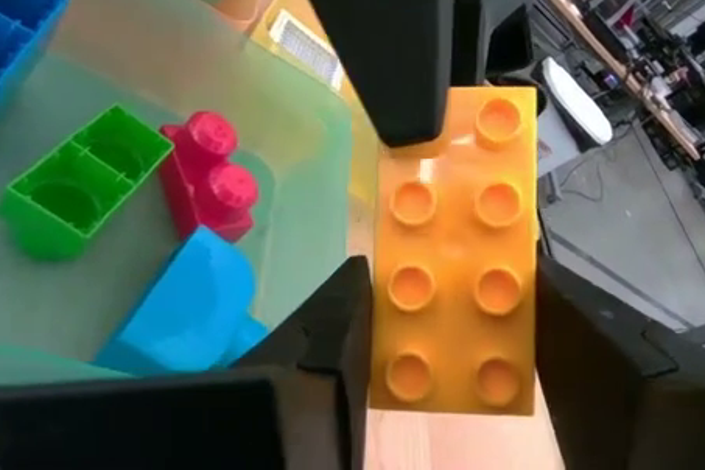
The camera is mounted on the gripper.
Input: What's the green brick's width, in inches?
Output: 1.2 inches
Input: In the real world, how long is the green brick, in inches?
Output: 2.7 inches
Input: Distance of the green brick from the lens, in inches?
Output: 7.9 inches
